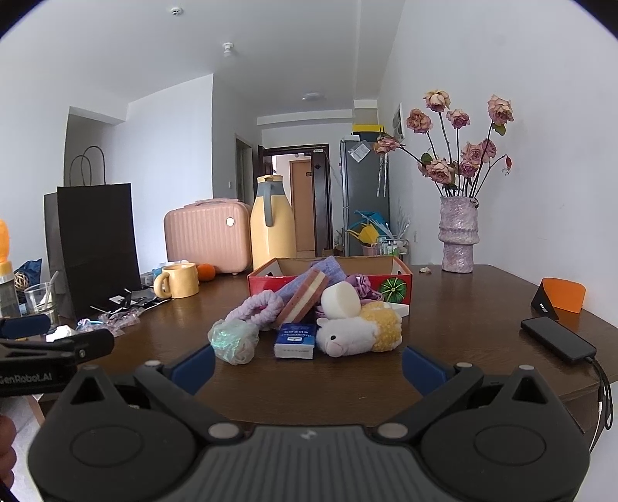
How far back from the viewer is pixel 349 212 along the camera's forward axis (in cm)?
338.0

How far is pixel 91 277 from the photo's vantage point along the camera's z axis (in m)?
0.567

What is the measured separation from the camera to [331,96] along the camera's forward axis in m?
3.674

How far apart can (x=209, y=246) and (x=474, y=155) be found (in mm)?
852

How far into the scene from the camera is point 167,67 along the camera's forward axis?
2244mm

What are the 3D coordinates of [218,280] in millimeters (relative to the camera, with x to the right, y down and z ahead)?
(-285, 10, 865)

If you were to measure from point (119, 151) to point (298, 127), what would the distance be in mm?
3057

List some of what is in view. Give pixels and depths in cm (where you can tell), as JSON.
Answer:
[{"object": "red cardboard box", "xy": [267, 284]}, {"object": "dark wooden table", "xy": [464, 309], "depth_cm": 52.1}]

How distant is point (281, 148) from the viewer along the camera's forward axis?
187.21 inches

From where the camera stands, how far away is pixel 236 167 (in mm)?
3678

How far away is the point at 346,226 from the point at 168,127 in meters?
2.533

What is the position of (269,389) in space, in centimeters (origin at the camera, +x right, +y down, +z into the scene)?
(-4.7, 13.1, 31.5)

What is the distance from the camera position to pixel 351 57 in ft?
8.077

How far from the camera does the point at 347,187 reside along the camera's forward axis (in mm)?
3312

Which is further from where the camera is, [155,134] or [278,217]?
[155,134]

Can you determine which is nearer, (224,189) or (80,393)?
(80,393)

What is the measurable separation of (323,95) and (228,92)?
1.389m

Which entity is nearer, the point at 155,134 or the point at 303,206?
the point at 155,134
